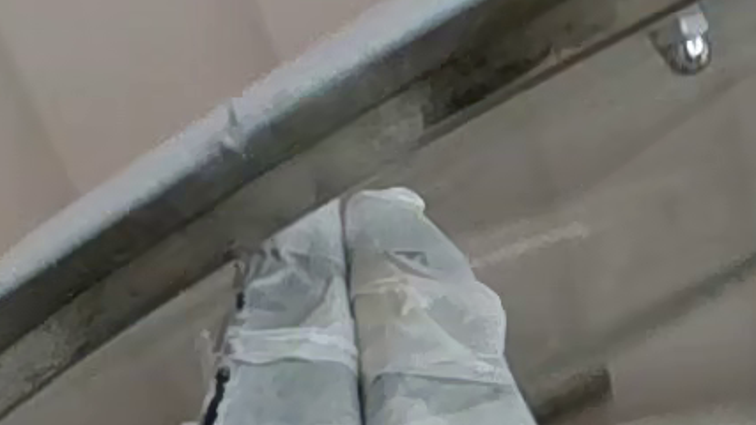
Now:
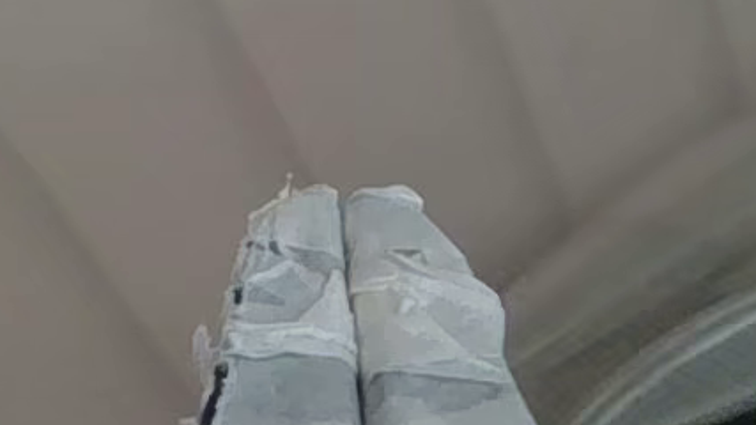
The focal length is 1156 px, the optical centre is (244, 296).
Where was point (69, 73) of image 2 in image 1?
out of view
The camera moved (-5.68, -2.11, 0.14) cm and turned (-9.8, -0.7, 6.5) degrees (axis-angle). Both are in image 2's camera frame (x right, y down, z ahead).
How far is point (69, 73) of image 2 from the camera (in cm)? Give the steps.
Same point in image 1: out of view, so can't triangulate
Depth by eye ~ 32.8 cm
